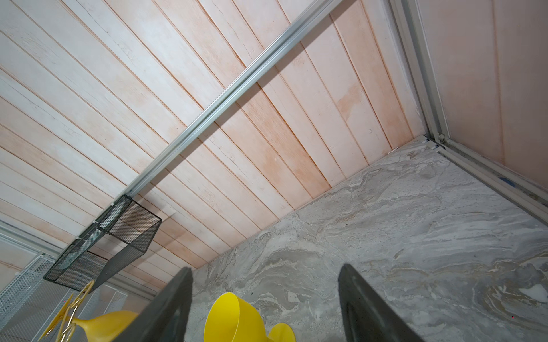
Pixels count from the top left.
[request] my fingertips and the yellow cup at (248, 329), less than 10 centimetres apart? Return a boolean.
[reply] False
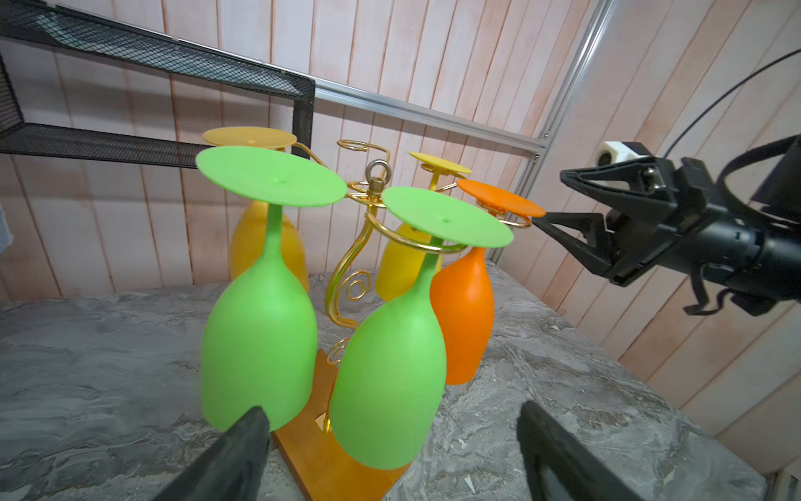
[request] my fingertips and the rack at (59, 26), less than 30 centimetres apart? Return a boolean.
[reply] False
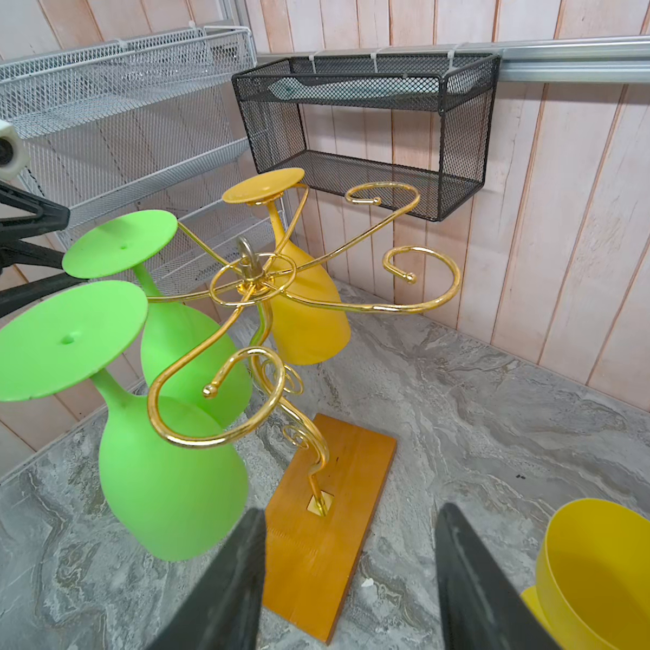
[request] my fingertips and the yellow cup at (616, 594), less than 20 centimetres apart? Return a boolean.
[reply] False
